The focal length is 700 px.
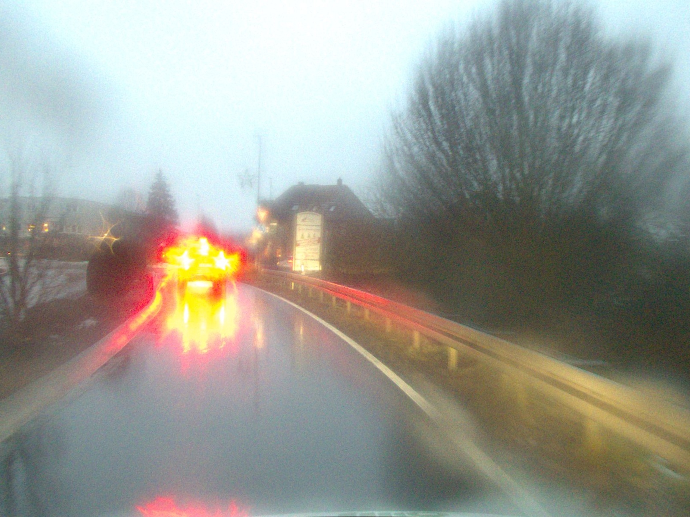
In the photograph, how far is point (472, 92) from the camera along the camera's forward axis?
44.7 ft

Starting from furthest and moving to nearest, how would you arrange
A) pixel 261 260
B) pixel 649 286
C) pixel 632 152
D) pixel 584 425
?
1. pixel 261 260
2. pixel 649 286
3. pixel 632 152
4. pixel 584 425

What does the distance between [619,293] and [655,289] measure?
1.10 metres

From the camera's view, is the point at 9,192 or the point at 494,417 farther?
the point at 9,192

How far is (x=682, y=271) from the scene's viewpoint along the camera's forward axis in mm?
20711

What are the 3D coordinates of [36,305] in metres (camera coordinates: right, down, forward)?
(-4.25, 0.62, 9.68)

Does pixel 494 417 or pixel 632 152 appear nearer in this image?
pixel 494 417

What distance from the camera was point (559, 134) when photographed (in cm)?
1325

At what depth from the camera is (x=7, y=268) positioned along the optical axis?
9631 millimetres

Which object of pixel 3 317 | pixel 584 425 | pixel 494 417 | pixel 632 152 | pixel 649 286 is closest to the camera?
pixel 584 425

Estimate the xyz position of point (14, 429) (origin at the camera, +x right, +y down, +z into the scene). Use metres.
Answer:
(-2.80, 1.38, 5.96)

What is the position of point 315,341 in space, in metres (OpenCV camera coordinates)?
(-1.16, 3.16, 27.80)

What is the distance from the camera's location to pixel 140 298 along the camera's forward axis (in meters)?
19.7

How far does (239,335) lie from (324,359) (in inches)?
612

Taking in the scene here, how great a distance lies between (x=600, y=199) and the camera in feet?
41.7

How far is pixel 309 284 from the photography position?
22.8 meters

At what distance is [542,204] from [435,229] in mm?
2490

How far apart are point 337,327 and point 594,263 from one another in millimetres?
5656

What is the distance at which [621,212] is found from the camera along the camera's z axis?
1307 cm

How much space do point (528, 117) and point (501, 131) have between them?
1.95 metres

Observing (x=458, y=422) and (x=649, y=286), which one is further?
(x=649, y=286)

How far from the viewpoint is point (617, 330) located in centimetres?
1926

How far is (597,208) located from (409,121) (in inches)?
188
